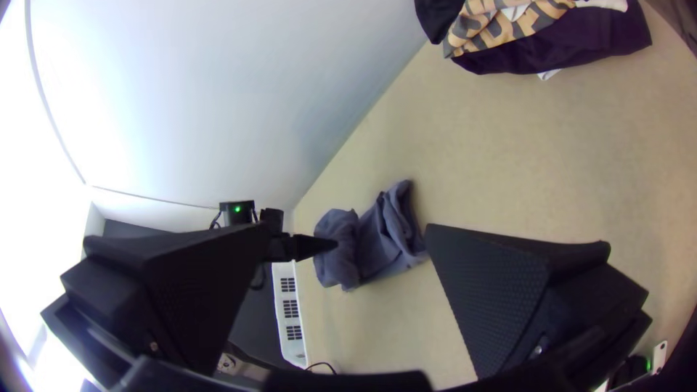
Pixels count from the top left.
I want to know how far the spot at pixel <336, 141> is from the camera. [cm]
Roughly 90.7 cm
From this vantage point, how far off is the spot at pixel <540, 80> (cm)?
Roughly 25.1 cm
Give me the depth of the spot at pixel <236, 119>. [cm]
Roughly 73.2 cm
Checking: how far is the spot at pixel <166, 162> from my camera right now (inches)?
Roughly 33.0 in
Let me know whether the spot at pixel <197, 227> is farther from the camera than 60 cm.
Yes
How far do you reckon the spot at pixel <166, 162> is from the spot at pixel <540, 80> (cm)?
Roughly 118.1 cm
